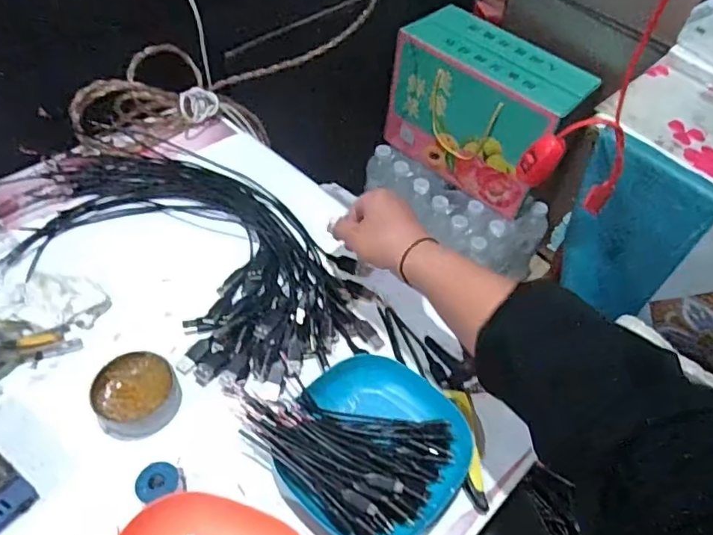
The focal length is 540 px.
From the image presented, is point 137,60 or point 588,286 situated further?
point 588,286

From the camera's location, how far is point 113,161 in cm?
63.1

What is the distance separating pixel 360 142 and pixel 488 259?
0.36 meters

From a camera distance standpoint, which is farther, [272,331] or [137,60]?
[137,60]

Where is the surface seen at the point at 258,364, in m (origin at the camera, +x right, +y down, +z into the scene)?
(-0.085, 0.085, 0.478)

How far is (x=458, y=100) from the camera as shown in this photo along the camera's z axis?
93.9cm

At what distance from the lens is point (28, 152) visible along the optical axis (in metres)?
0.62

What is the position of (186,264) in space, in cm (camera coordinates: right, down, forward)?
(-16.8, -0.3, 55.2)

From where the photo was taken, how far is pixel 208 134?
26.91 inches

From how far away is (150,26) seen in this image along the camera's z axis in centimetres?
65.1

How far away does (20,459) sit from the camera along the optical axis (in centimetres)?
42.8

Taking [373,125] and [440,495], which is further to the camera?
[373,125]

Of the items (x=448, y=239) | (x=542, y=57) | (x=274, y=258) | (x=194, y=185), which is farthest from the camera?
(x=448, y=239)

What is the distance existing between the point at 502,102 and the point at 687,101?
0.27 m

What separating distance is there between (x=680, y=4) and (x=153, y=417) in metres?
0.86

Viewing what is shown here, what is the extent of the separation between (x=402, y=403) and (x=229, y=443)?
14.4cm

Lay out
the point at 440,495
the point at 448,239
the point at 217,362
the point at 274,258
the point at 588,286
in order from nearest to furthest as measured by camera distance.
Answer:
1. the point at 440,495
2. the point at 217,362
3. the point at 274,258
4. the point at 588,286
5. the point at 448,239

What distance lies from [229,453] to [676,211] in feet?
2.01

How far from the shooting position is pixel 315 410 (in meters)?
0.43

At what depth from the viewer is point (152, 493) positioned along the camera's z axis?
39.6cm

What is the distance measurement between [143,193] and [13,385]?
234 mm

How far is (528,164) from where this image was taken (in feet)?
1.60

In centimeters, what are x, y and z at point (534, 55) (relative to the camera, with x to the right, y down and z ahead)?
(30.2, -35.9, 92.2)
